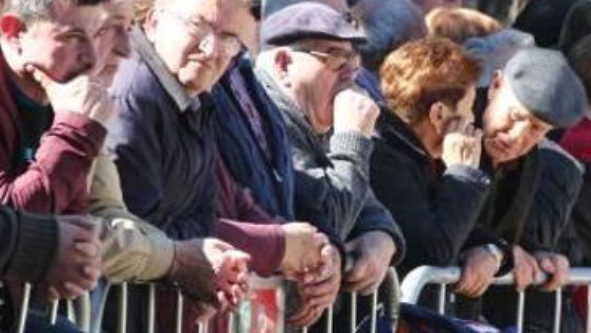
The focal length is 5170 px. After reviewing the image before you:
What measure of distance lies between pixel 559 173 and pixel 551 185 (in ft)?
0.18

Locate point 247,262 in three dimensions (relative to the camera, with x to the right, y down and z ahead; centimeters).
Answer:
(-11, 23, 1242)

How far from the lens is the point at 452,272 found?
14.1 meters

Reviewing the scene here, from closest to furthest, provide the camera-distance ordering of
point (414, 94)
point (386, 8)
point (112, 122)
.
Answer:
1. point (112, 122)
2. point (414, 94)
3. point (386, 8)

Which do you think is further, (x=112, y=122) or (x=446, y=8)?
(x=446, y=8)

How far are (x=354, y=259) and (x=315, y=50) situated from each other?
1.00 metres

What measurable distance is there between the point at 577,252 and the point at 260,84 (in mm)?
1725

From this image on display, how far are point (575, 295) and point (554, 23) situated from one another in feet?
9.38

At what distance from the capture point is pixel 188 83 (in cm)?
1268

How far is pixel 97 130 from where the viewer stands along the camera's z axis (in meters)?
11.6

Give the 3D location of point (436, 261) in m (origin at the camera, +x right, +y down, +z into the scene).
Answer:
(0.39, 0.26, 14.08)

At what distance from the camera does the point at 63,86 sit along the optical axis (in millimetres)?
11739

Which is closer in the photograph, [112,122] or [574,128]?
[112,122]

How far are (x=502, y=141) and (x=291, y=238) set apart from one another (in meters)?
2.01

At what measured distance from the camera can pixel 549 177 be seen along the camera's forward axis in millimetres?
14881

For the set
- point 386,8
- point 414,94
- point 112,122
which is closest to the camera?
point 112,122

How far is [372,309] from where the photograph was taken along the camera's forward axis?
13.6 m

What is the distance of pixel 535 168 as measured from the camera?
14813 mm

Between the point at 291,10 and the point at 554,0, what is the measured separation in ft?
13.1

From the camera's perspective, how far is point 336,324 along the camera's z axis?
1347cm

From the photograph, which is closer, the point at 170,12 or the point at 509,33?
the point at 170,12

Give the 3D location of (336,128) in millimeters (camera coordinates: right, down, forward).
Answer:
(108, -100, 13553)

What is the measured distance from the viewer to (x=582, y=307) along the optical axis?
15084 millimetres
